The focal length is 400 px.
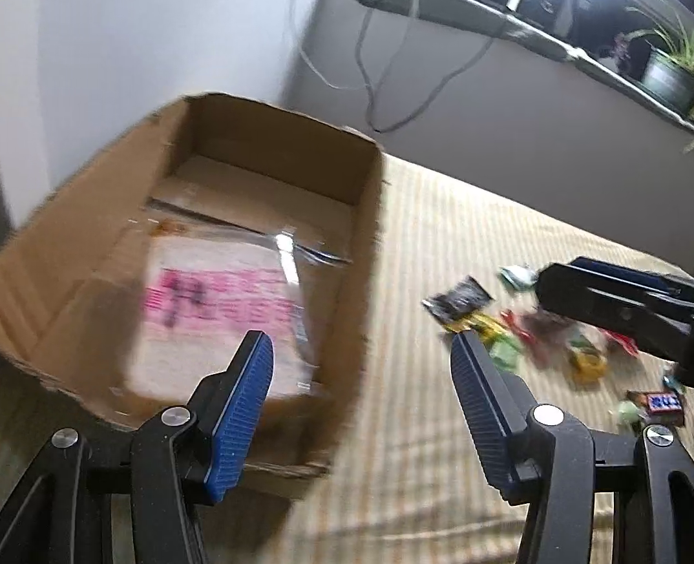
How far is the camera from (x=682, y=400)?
274 millimetres

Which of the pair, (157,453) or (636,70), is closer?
(157,453)

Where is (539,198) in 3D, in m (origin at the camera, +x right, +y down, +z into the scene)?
(0.419, -0.173, 0.779)

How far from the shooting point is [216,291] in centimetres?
18.6

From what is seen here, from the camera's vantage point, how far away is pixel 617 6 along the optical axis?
943 mm

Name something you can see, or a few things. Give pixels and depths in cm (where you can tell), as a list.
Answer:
- box (369, 220)
- bread (220, 311): 18.1 cm

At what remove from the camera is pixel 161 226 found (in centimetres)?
20.5

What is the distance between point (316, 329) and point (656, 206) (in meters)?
0.92

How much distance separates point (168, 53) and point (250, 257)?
0.592ft

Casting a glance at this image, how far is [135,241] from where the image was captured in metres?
0.24

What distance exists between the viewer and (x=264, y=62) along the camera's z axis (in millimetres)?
466

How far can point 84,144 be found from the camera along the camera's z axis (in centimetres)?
18.9

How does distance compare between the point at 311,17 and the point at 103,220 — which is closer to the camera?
the point at 103,220

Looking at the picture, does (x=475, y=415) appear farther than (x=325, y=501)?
No

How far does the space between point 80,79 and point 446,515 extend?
30.3cm

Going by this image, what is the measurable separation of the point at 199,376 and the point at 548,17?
0.88 m

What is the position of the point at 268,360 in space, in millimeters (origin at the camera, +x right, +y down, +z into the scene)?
(-24, 24, 118)

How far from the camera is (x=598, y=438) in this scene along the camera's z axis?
67 mm
